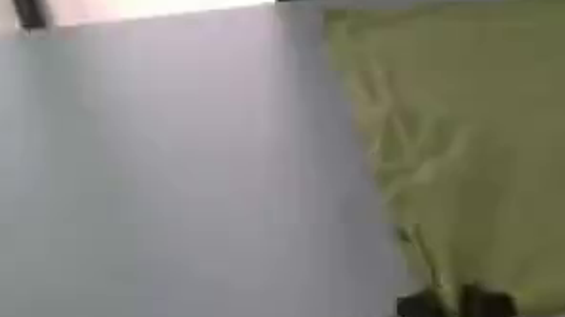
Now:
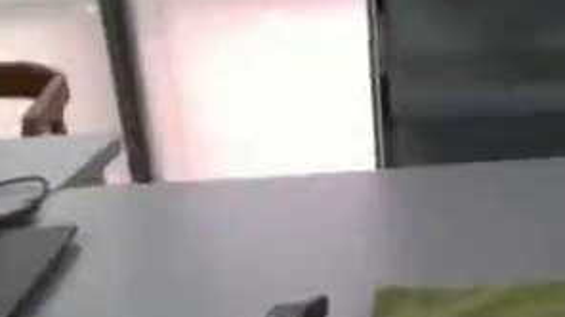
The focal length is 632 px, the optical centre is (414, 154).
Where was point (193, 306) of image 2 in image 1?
[9, 123]
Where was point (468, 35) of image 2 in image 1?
out of view
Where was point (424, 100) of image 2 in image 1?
out of view
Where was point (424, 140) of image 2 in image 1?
hidden
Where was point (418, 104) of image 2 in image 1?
out of view
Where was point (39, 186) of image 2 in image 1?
out of view
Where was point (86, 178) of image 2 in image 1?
out of view
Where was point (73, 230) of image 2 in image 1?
out of view
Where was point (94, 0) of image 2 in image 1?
out of view
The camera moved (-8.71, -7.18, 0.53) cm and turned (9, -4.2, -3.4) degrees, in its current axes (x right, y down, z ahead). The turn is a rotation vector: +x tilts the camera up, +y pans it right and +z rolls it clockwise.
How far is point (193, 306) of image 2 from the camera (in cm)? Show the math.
Same point in image 1: (9, 123)
Lens distortion: small
With the camera's turn undone = (9, 123) rotated by (-9, 4.2, 3.4) degrees = (70, 200)
Disparity in x = 70 - 193 = -123 px
Pixels from centre = 70 - 414 = -344 px
Depth = (focal length × move right - pixels from centre × move ahead) / disparity = (632 × (-8.71) - (-344) × 0.53) / (-123) = (-5504.72 - (-182.32)) / (-123) = -5322.4 / (-123) = 43.3 cm
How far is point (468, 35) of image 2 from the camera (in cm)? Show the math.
Same point in image 1: out of view, so can't triangulate
Depth by eye ≈ 154.0 cm
